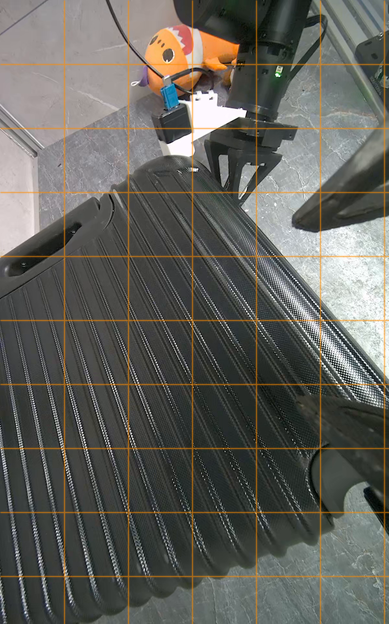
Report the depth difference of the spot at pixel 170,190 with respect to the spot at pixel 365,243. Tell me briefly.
Approximately -13.7 cm.
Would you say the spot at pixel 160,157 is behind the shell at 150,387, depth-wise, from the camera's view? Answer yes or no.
yes
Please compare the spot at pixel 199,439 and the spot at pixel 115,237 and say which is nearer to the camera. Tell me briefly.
the spot at pixel 199,439
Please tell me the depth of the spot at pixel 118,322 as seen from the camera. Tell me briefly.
Looks like 19.1 cm.
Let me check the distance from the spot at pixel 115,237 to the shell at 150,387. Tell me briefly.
Looks like 14.5 cm.
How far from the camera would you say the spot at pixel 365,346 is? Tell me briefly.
Roughly 31.8 cm from the viewpoint.
